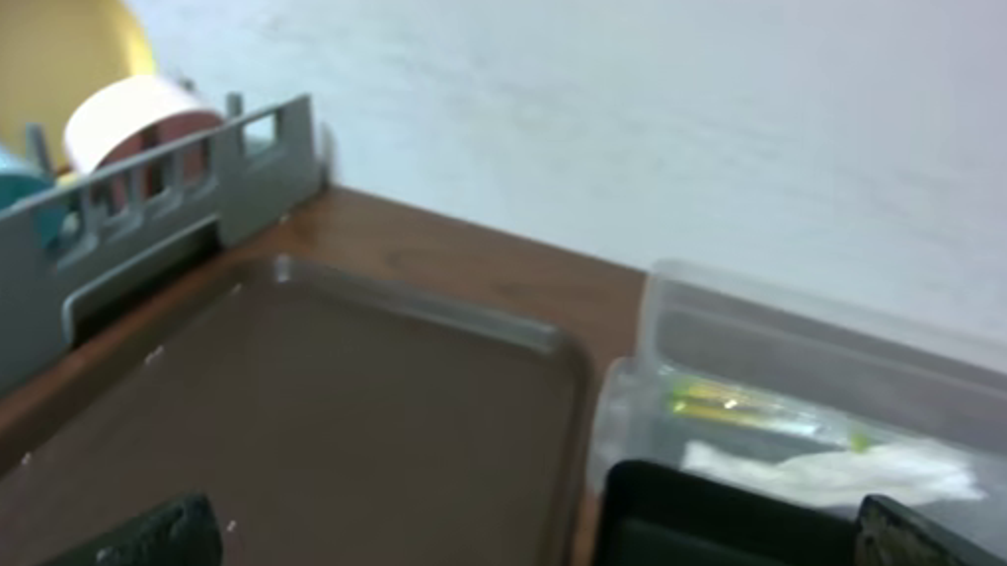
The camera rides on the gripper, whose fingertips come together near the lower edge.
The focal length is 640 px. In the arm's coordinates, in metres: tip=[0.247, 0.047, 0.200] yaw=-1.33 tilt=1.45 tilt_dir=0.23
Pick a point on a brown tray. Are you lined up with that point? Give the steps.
Brown tray: at (358, 405)
Spot straight below the gripper: below the picture
Error right in the picture ≈ -0.084 m
Error up in the picture ≈ 0.256 m
Picture right, in the arm's axes = (cos(yaw), sin(yaw)) = (cos(-1.33), sin(-1.33)) = (0.238, -0.971)
Picture up, in the arm's axes = (-sin(yaw), cos(yaw)) = (0.971, 0.238)
Move = error right · picture right + error up · picture up = -0.084 · (0.238, -0.971) + 0.256 · (0.971, 0.238) = (0.229, 0.142) m
New position = tip + move = (0.247, 0.047) + (0.229, 0.142) = (0.476, 0.189) m
Length of the move = √(0.229² + 0.142²) = 0.269 m
Lined up (within 0.02 m)? 0.269 ≥ 0.02, so no
